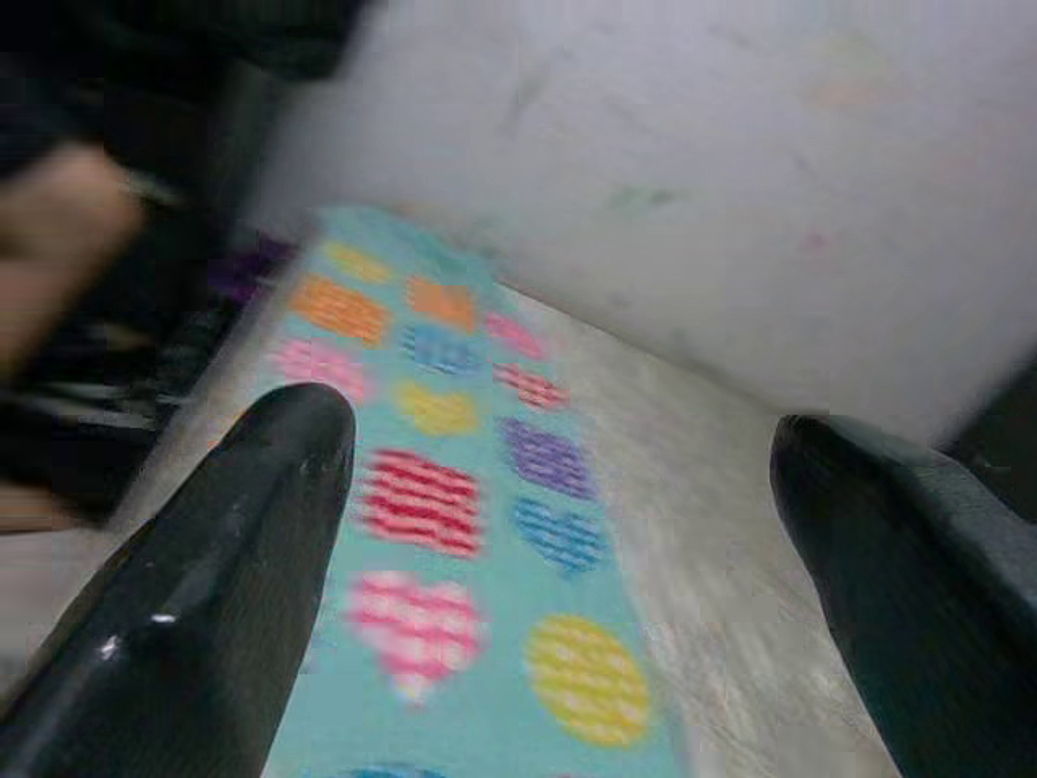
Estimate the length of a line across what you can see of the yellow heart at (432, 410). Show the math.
True size ≈ 11.0 cm
Opposite edges: (398, 402), (477, 421)
Size in pixels = √((477 - 398)² + (421 - 402)²) = 81 px
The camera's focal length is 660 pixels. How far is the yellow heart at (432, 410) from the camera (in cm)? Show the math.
Depth = focal length · true size / size in pixels = 660 · 11.0 / 81 = 89.6 cm
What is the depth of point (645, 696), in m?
0.631
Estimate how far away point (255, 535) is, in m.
0.064
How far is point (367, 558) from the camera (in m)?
0.599
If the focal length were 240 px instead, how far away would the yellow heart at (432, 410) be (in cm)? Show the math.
Depth = focal length · true size / size in pixels = 240 · 11.0 / 81 = 32.6 cm
